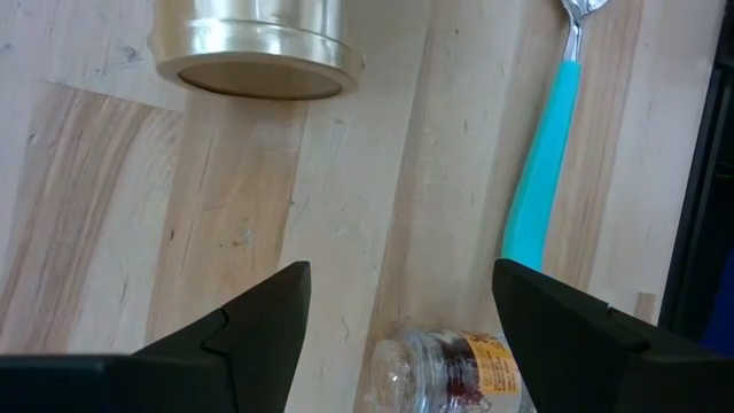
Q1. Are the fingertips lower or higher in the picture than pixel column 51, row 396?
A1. Higher

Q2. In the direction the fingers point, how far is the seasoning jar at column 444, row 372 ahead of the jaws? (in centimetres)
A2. 1.3 cm

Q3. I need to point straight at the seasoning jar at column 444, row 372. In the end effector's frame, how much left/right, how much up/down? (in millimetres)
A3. Right by 18 mm / down by 49 mm

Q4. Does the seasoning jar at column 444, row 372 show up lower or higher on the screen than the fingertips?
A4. Lower

